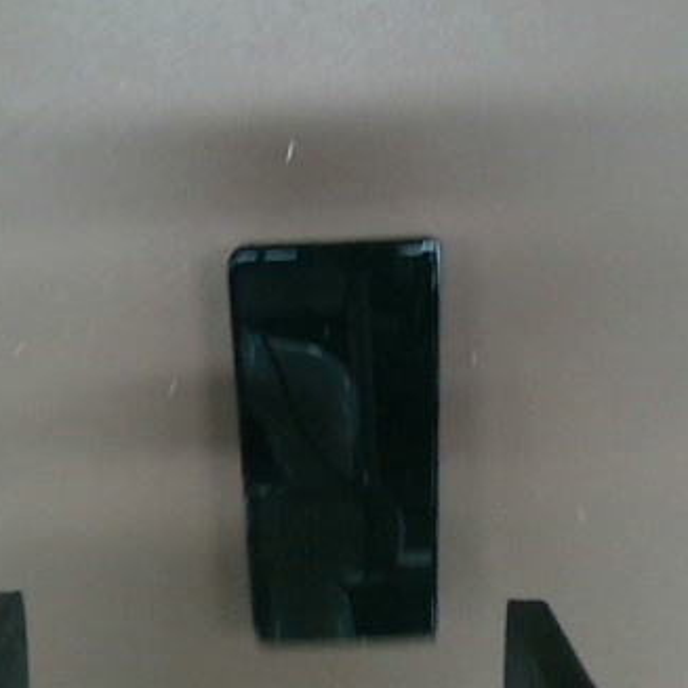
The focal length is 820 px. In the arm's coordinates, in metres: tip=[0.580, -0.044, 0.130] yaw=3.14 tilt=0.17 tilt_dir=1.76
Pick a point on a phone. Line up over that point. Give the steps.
Phone: at (335, 436)
Where the gripper would land: (279, 397)
Gap right in the image ≈ 0.019 m
Gap up in the image ≈ -0.015 m
Image right, in the arm's axes = (cos(yaw), sin(yaw)) = (cos(3.14), sin(3.14)) = (-1.000, 0.002)
Image up, in the arm's axes = (-sin(yaw), cos(yaw)) = (-0.002, -1.000)
Move = gap right × image right + gap up × image up = 0.019 × (-1.000, 0.002) + (-0.015) × (-0.002, -1.000) = (-0.019, 0.015) m
Target = tip + move = (0.580, -0.044) + (-0.019, 0.015) = (0.561, -0.029) m
Length of the move = √((-0.019)² + 0.015²) = 0.024 m
Lined up before the move (within 0.02 m)? 0.024 ≥ 0.02, so no
